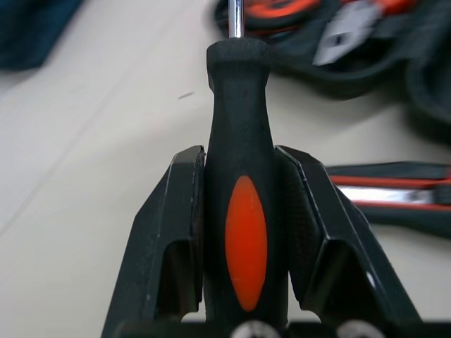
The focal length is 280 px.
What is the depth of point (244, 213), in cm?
6.8
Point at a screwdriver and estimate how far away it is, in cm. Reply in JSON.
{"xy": [246, 276], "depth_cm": 6.5}
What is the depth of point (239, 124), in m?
0.08
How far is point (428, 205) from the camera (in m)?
0.14
